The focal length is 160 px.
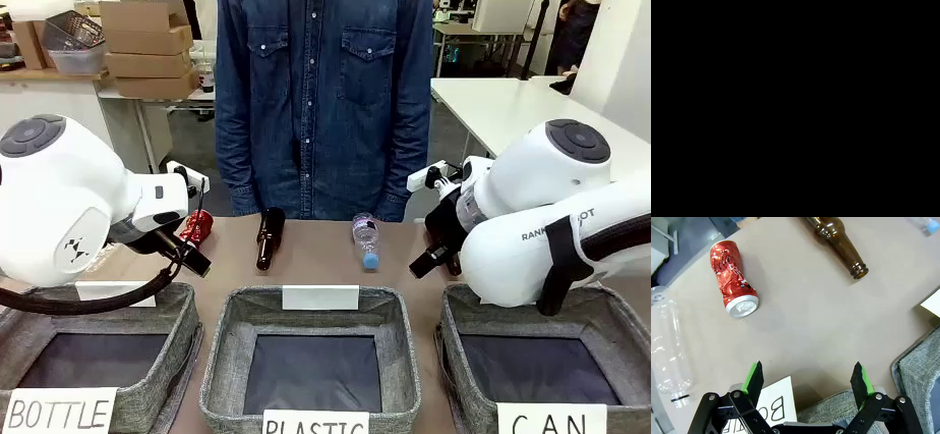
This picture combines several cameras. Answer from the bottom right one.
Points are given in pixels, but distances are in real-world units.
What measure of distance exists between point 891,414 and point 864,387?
0.028 metres

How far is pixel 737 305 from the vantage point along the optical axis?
8.74 inches

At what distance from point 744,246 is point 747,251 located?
0.64 inches

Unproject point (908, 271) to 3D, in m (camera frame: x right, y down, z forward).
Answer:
(0.190, -0.109, 0.224)

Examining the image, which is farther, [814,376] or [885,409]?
[814,376]

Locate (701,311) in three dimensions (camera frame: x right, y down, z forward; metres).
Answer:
(-0.183, -0.042, 0.267)

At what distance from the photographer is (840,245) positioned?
216 mm

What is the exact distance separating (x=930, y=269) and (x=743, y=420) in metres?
0.360

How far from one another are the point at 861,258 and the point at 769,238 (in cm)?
16.4

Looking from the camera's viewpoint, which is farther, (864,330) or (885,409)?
(864,330)

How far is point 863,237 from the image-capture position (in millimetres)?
235

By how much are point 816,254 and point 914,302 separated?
182mm

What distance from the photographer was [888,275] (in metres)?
0.227

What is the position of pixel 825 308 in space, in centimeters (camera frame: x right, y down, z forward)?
(3.9, -3.8, 23.6)

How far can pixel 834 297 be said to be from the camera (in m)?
0.235

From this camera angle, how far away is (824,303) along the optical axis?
237 mm

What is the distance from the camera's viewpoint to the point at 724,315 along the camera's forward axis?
10.18 inches

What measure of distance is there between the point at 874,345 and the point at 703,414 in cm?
22.6

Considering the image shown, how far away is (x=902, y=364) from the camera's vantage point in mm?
204

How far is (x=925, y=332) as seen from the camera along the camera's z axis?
0.711 ft
